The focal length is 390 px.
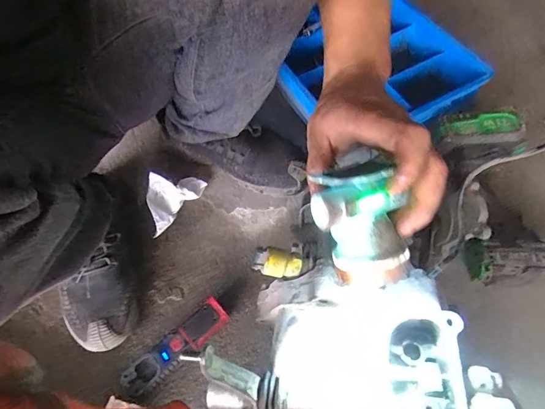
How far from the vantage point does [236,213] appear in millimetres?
621

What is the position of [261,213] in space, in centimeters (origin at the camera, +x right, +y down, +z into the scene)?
(-1.7, 1.5, 61.8)

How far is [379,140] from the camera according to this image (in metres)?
0.26

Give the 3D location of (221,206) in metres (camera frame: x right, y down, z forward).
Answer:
(-0.082, 0.002, 0.630)

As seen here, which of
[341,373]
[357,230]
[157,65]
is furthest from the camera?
[157,65]

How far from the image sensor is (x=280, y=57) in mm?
403

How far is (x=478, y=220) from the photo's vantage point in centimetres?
48.5

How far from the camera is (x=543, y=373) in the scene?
0.49 m

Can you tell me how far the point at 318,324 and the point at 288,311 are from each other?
3.2 centimetres

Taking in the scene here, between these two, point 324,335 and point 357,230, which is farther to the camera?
point 324,335

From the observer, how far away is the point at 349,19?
327 millimetres

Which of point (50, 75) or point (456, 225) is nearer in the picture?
point (50, 75)

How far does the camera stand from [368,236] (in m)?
0.26

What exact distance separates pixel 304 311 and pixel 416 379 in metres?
0.11

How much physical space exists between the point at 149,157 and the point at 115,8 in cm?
40.1

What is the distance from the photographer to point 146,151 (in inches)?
27.67

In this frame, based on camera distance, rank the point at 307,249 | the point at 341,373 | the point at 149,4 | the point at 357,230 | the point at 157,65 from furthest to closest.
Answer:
1. the point at 307,249
2. the point at 157,65
3. the point at 341,373
4. the point at 149,4
5. the point at 357,230

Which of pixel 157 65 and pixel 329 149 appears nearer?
pixel 329 149

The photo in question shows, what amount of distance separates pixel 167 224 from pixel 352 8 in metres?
0.42

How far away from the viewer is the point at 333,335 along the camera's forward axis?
355mm

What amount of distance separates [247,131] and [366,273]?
0.39 m

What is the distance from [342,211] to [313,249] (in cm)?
17.5

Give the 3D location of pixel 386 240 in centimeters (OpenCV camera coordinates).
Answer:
(7.8, 2.4, 26.4)
